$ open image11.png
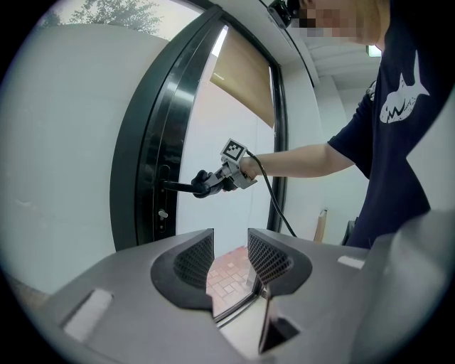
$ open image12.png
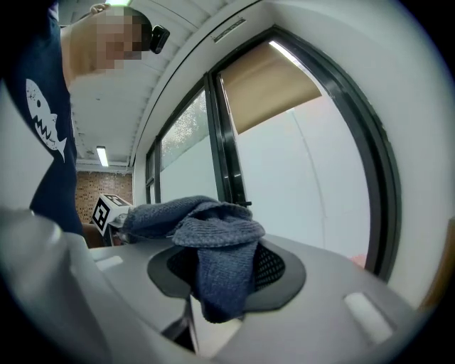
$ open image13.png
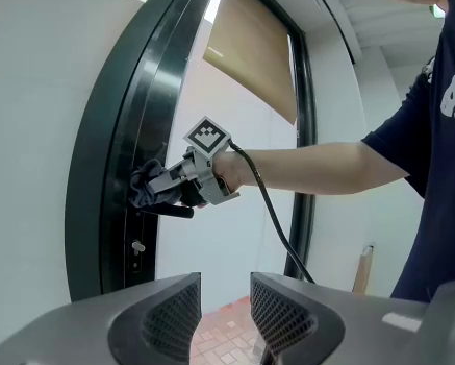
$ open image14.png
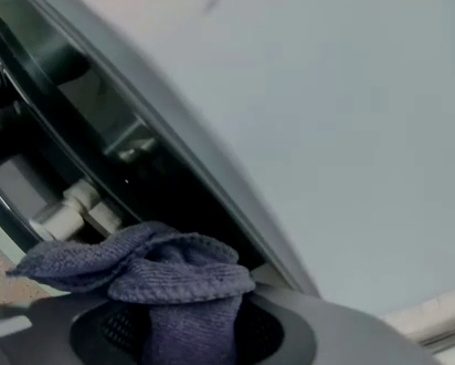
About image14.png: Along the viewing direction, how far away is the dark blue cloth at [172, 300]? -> ~6.0 centimeters
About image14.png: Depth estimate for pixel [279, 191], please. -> ~7.4 centimeters
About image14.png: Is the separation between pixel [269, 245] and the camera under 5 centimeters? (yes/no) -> no
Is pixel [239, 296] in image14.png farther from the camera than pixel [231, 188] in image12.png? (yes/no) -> no
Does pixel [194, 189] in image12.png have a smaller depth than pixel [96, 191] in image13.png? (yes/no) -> no
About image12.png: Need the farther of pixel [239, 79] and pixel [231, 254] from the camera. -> pixel [239, 79]
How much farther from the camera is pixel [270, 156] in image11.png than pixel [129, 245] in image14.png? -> 25.2 centimeters
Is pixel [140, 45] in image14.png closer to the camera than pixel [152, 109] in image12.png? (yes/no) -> yes
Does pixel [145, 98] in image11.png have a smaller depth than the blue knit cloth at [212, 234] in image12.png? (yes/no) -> no
